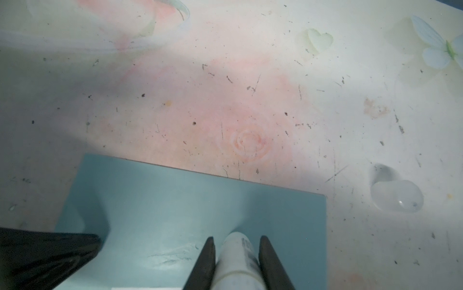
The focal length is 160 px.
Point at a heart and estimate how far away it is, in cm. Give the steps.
Location: (322, 40)
Edges: (315, 29), (327, 48)
Apparent size = √((327 − 315)² + (48 − 29)²) = 22 px
Real size ≈ 2.9 cm
Distance = focal length × real size ÷ apparent size = 160 × 2.9 ÷ 22 = 21.1 cm
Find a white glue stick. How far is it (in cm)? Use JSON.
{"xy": [237, 274], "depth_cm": 6.7}
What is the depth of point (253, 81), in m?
0.179
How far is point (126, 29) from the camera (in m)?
0.180
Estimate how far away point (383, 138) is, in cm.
17.8
